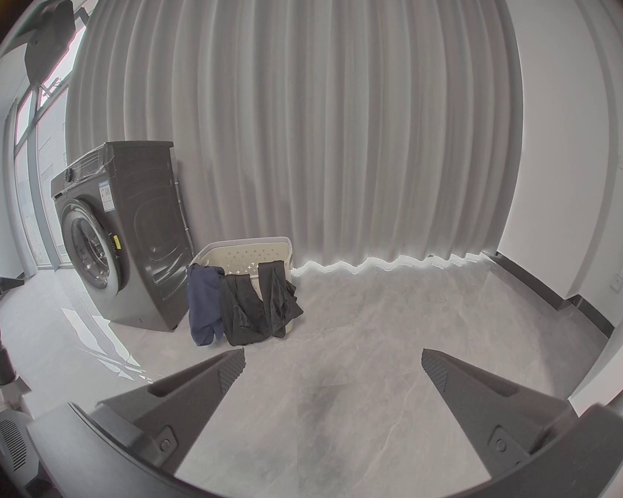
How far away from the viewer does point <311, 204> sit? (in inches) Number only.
43.0
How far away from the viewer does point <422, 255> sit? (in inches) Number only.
47.8
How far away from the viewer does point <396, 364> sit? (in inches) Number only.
23.8
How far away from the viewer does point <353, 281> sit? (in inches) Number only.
44.0
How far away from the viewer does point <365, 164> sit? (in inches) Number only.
37.4
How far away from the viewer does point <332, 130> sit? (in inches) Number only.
35.2
